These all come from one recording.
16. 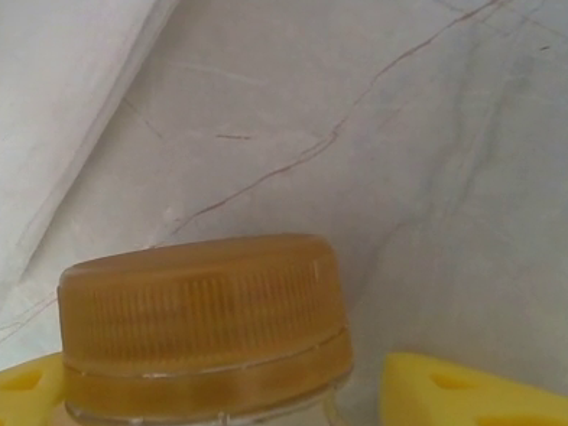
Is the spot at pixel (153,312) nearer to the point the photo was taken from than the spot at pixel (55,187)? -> Yes
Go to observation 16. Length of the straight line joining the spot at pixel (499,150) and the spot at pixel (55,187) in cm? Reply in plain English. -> ~8.6 centimetres
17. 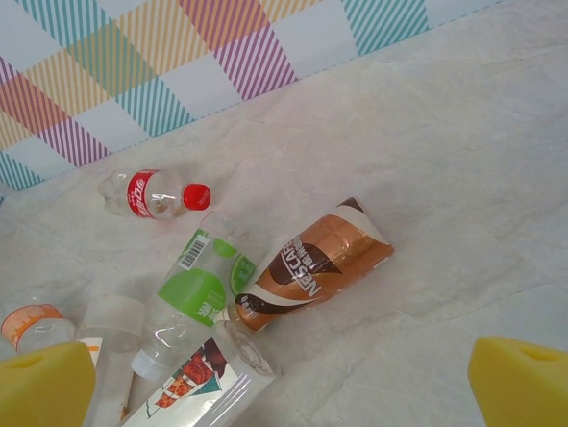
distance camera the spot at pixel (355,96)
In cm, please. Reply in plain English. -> Maybe 45.0 centimetres.
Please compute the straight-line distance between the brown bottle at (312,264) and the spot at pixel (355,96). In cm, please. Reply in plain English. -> Close to 24.8 centimetres.
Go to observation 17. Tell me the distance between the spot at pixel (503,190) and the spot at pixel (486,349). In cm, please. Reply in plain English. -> Roughly 27.0 centimetres in a straight line.
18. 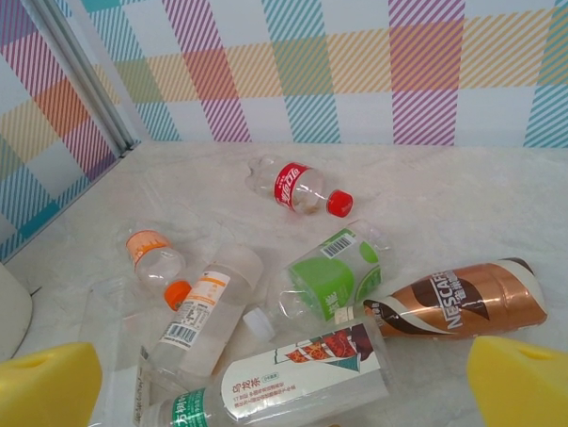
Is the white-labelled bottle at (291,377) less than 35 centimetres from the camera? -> Yes
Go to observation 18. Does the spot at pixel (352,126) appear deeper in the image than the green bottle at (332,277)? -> Yes
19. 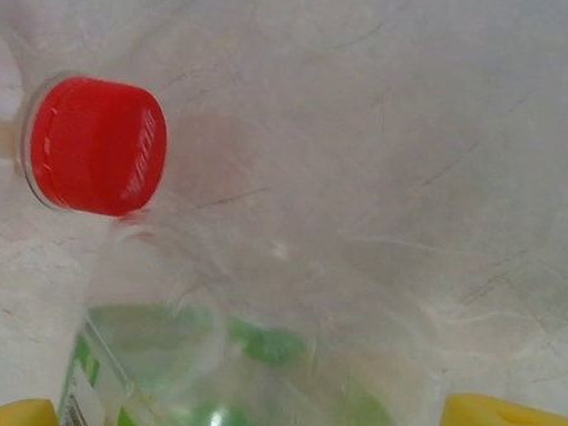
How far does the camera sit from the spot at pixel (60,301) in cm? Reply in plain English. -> Looks like 15.5 centimetres.
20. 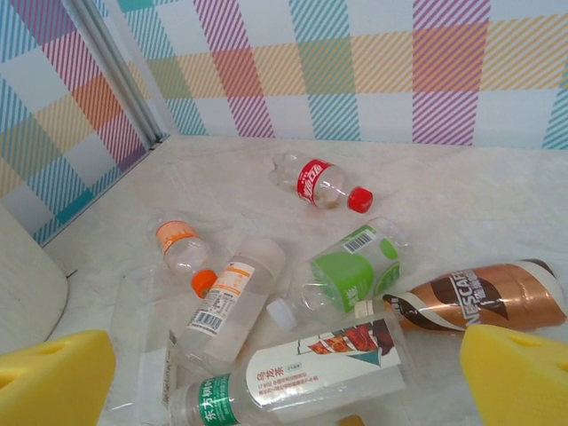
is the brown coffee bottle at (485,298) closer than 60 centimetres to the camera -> Yes
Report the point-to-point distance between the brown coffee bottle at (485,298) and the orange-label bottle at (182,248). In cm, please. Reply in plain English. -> That's roughly 31.7 centimetres.
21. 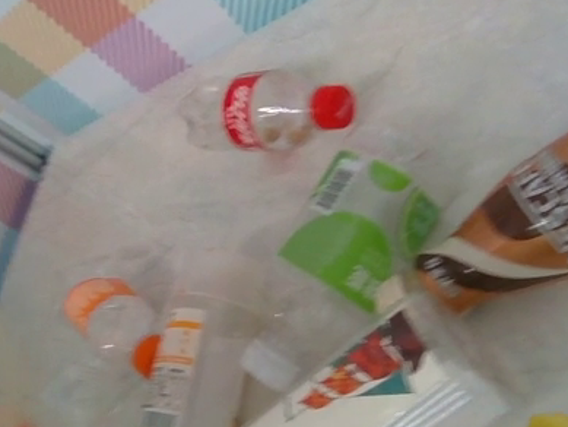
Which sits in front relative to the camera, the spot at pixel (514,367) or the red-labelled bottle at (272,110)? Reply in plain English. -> The closer one is the spot at pixel (514,367).
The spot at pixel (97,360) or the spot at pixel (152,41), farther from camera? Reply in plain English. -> I think the spot at pixel (152,41).
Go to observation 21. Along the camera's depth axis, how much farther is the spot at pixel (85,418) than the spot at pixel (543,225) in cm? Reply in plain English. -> The gap is 20.6 centimetres.
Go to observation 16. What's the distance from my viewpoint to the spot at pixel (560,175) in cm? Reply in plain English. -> Close to 8.5 centimetres.
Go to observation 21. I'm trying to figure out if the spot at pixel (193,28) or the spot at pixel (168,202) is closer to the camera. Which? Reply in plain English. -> the spot at pixel (168,202)
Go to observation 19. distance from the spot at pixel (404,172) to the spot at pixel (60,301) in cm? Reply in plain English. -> roughly 11.4 centimetres
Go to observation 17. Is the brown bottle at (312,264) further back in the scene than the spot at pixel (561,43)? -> No
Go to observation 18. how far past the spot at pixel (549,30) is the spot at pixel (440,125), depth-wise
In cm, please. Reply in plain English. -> That's about 11.9 centimetres.
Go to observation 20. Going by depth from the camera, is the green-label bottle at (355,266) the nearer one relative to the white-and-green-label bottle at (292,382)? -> No
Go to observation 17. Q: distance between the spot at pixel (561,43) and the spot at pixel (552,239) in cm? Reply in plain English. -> Roughly 21.2 centimetres in a straight line.
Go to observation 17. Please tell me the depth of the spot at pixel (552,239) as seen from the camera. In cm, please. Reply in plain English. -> About 28.1 centimetres.
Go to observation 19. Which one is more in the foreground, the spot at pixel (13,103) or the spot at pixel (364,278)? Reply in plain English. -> Closer: the spot at pixel (13,103)
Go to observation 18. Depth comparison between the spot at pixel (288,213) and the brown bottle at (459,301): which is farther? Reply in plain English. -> It would be the spot at pixel (288,213).
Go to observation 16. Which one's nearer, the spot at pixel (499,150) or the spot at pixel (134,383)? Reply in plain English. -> The nearer one is the spot at pixel (134,383).
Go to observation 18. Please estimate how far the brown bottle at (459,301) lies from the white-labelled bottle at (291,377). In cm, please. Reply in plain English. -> I'd say 14.6 centimetres.
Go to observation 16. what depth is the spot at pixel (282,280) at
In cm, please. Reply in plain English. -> Maybe 6.9 centimetres.
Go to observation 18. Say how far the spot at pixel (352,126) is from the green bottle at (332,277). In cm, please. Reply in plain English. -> It comes to 33.3 centimetres.
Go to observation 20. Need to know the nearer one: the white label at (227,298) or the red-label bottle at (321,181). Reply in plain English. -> I'd say the white label.
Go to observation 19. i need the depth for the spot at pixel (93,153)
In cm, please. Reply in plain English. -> Its depth is about 10.0 centimetres.
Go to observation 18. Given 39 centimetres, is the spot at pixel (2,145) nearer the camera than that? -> No
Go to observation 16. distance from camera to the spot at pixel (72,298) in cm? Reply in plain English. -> 7.3 centimetres.
